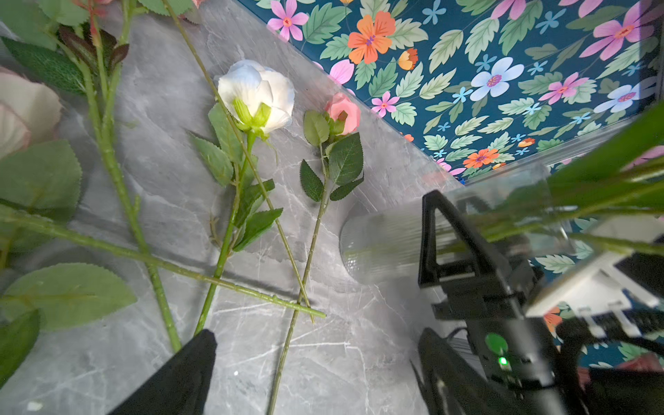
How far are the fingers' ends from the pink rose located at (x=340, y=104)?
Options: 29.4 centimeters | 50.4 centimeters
29.4 centimeters
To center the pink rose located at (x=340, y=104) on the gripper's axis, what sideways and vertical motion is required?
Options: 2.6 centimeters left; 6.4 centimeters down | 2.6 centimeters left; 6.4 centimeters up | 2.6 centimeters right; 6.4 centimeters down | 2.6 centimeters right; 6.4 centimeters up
2.6 centimeters right; 6.4 centimeters up
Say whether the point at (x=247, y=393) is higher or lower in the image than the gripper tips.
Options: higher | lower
lower
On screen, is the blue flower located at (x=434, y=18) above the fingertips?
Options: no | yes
yes
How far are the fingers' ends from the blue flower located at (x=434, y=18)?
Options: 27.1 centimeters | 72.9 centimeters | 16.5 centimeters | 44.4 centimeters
44.4 centimeters
